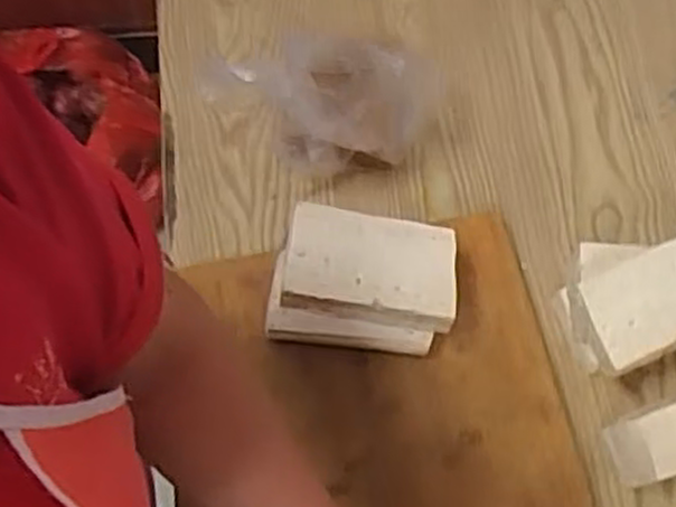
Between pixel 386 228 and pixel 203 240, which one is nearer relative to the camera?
pixel 386 228

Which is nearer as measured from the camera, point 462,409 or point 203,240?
point 462,409

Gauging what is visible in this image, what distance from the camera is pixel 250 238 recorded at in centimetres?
82.1

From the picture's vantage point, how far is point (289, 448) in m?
0.523

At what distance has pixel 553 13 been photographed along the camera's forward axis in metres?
0.874

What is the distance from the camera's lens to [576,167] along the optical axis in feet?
2.735

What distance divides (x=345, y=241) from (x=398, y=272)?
5.1cm

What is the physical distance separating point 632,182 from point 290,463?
479 mm

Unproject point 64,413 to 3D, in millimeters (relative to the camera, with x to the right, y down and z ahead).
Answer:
(-100, 59, 321)

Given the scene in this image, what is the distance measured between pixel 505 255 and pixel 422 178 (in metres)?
0.126

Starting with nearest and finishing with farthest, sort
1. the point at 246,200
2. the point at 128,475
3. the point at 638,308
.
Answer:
the point at 128,475 → the point at 638,308 → the point at 246,200

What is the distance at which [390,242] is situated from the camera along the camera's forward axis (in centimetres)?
70.5

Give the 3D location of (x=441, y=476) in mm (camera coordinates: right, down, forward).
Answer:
(82, 177, 688)

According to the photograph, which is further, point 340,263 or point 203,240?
point 203,240

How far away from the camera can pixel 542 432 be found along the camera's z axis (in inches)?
27.93

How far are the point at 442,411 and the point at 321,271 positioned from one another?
6.01 inches

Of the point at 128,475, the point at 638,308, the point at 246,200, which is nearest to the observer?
the point at 128,475

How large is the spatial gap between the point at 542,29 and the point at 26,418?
0.704m

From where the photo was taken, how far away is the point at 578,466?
71.2 cm

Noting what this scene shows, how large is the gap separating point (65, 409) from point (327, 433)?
0.396m

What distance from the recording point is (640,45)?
89.9 cm

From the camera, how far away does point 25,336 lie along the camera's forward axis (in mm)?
295

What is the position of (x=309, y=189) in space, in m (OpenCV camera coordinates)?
(-0.027, -0.060, 0.816)
